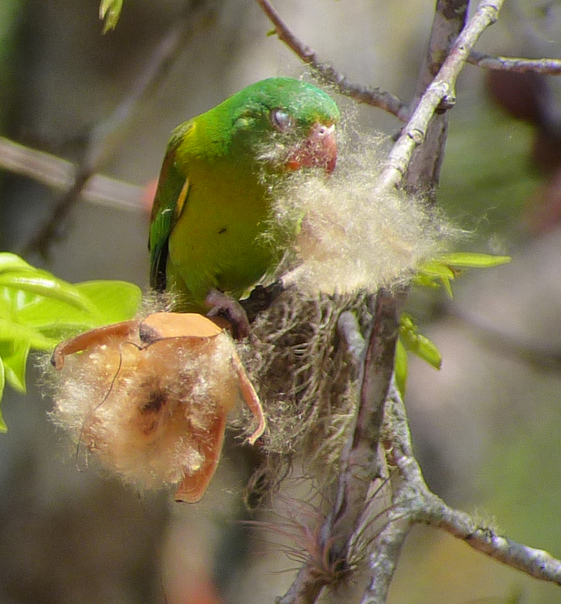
The green parakeet is at a depth of five hundred fifty-four millimetres.
The Euclidean distance from the green leaf at (79, 320) to the green parakeet at (233, 187) measures one hundred thirteen millimetres.
Along the viewing axis, the spot at pixel (207, 275) lies beyond the spot at pixel (377, 199) by one hundred eighty-six millimetres.
Depth-wise, of the green leaf at (79, 320) and the spot at pixel (184, 279), the nearer is the green leaf at (79, 320).
The segment joining the spot at pixel (22, 300) and the spot at pixel (184, 279) has a length of one hundred three millimetres.
In the real scene, the spot at pixel (207, 275) and the spot at pixel (377, 199) are separated by two hundred three millimetres, point to point.
From where the picture was taken, the spot at pixel (22, 300) is about five hundred thirty millimetres away.
